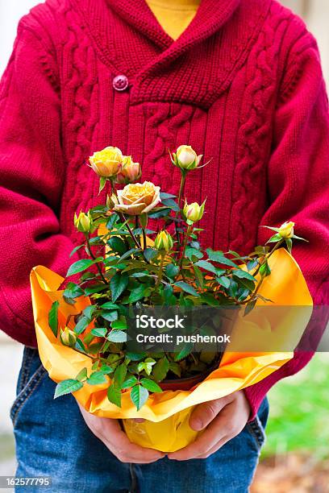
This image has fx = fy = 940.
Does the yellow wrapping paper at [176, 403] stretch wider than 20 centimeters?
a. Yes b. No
a
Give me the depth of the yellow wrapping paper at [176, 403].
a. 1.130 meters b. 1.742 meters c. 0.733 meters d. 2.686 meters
a
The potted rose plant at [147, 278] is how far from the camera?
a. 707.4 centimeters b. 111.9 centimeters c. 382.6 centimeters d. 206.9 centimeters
b
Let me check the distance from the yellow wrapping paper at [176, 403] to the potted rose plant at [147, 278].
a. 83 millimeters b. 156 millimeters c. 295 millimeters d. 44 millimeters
b
